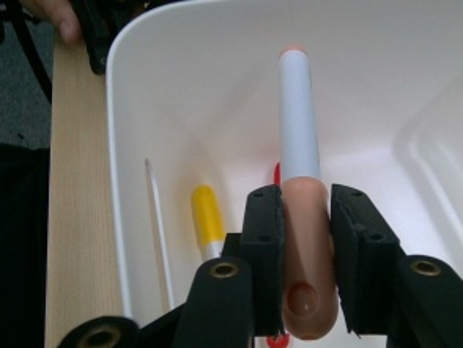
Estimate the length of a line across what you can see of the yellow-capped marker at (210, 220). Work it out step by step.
Actual size ≈ 1.7 cm
Opposite edges: (196, 224), (220, 219)
Apparent size = √((220 - 196)² + (224 - 219)²) = 25 px
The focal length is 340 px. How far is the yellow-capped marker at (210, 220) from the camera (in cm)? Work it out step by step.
Depth = focal length · actual size / apparent size = 340 · 1.7 / 25 = 23.1 cm
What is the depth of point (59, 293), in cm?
22.7
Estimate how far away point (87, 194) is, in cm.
26.0
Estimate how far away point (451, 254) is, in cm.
26.2
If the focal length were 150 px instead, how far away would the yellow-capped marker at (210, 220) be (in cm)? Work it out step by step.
Depth = focal length · actual size / apparent size = 150 · 1.7 / 25 = 10.2 cm
